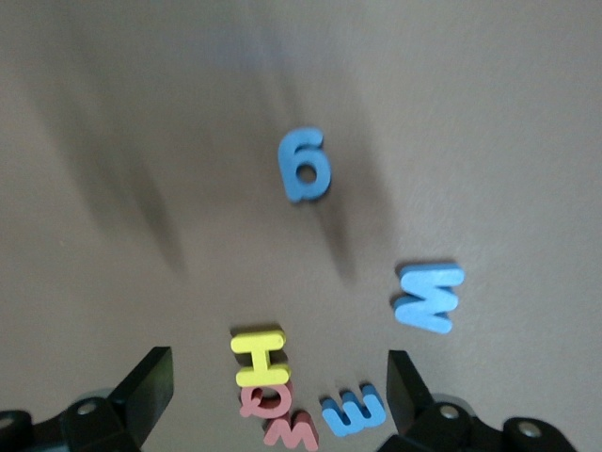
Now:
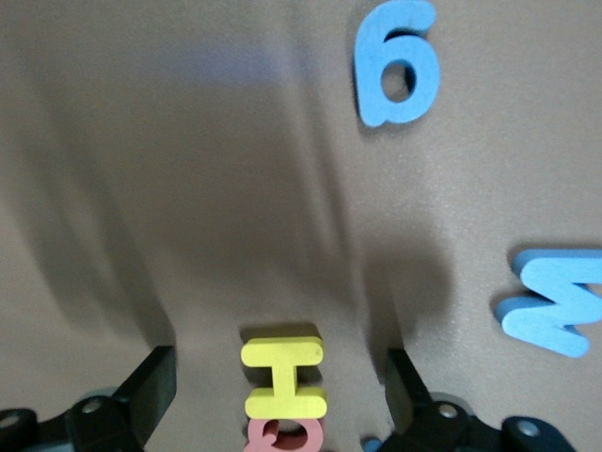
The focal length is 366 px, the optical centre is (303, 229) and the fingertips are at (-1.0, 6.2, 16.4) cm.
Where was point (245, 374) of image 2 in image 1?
[234, 356]
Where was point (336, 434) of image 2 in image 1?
[302, 397]
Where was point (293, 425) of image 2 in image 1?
[272, 392]
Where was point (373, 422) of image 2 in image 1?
[326, 385]
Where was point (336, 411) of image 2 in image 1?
[299, 380]
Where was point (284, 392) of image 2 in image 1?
[261, 368]
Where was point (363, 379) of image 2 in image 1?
[314, 355]
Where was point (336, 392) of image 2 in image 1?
[297, 366]
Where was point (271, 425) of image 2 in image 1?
[256, 392]
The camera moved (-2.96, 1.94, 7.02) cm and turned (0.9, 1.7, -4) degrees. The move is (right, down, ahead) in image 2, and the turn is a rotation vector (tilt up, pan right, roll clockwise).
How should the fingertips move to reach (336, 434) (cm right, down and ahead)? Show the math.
Match in image 1: (302, 397)
Lens distortion: small
Corrected for the turn = (302, 397) rotated by (-0.9, -1.7, 4) degrees = (279, 403)
Parallax in x = 279 - 336 = -57 px
Pixels from centre = 279 - 303 = -24 px
Depth = (focal length × move right - pixels from centre × move ahead) / parallax = (366 × (-2.96) - (-24) × 7.02) / (-57) = (-1083.36 - (-168.48)) / (-57) = -914.88 / (-57) = 16.1 cm
Right of the camera = (x - centre x) × depth / focal length = (336 - 303) × 16.1 / 366 = 1.5 cm
Down from the camera = (y - centre y) × depth / focal length = (434 - 229) × 16.1 / 366 = 9.0 cm
From the fingertips = (right, down, depth) - fingertips = (1.5, 9.0, 16.1) - (-1.0, 6.2, 16.4) = (2.5, 2.8, -0.3) cm
Is that point where the fingertips would close? no
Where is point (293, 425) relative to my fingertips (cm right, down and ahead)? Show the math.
Match in image 1: (272, 392)
Lens distortion: small
Corrected for the turn = (272, 392) rotated by (-0.9, -1.7, 4) degrees = (249, 397)
Parallax in x = 249 - 293 = -44 px
Pixels from centre = 249 - 303 = -54 px
Depth = (focal length × move right - pixels from centre × move ahead) / parallax = (366 × (-2.96) - (-54) × 7.02) / (-44) = (-1083.36 - (-379.08)) / (-44) = -704.28 / (-44) = 16.0 cm
Right of the camera = (x - centre x) × depth / focal length = (293 - 303) × 16.0 / 366 = -0.4 cm
Down from the camera = (y - centre y) × depth / focal length = (425 - 229) × 16.0 / 366 = 8.6 cm
From the fingertips = (right, down, depth) - fingertips = (-0.4, 8.6, 16.0) - (-1.0, 6.2, 16.4) = (0.6, 2.4, -0.4) cm
Is that point where the fingertips would close? no
